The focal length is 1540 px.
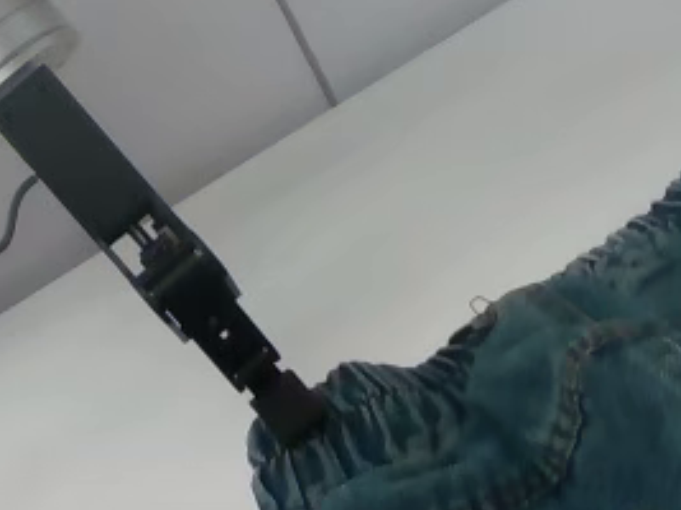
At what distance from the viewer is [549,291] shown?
0.530 metres

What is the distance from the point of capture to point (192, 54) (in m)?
0.828

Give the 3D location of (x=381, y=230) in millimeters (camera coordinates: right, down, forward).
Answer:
(18, -11, 682)

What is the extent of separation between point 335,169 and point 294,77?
0.100 m

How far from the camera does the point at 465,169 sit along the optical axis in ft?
2.283

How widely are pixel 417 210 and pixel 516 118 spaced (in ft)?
0.240

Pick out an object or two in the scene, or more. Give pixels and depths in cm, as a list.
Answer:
- gathered waistband (445, 388): 51.5 cm

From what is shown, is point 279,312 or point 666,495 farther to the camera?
point 279,312

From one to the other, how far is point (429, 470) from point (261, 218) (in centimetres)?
29.4

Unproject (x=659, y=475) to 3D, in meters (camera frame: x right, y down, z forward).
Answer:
(0.087, 0.060, 0.428)

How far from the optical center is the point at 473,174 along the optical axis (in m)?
0.687

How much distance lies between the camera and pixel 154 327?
0.710 meters

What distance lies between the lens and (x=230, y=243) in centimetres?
75.4

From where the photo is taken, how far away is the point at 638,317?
0.499 meters

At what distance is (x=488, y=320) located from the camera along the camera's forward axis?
527 mm

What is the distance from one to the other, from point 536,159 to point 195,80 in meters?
0.239

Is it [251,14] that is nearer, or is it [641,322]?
[641,322]
